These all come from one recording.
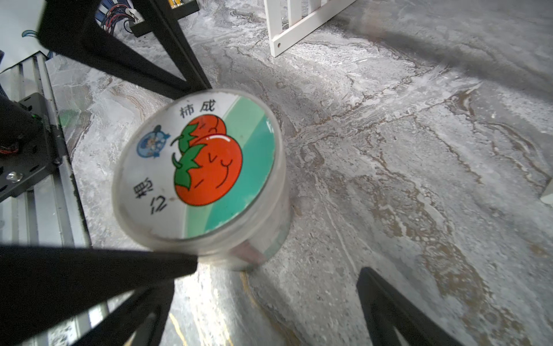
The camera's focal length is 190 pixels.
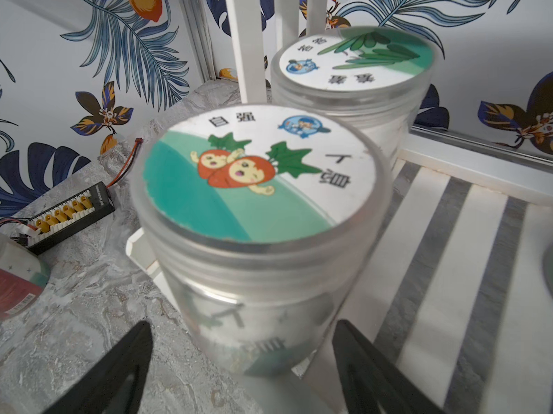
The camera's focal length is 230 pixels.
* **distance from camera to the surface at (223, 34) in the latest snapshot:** 21.7 inches.
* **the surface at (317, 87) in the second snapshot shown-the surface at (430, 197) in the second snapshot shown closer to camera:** The surface at (317, 87) in the second snapshot shown.
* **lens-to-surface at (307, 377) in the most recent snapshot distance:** 4.5 inches.
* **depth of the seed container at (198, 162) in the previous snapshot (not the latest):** 3.7 inches.
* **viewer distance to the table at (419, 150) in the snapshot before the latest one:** 6.8 inches.
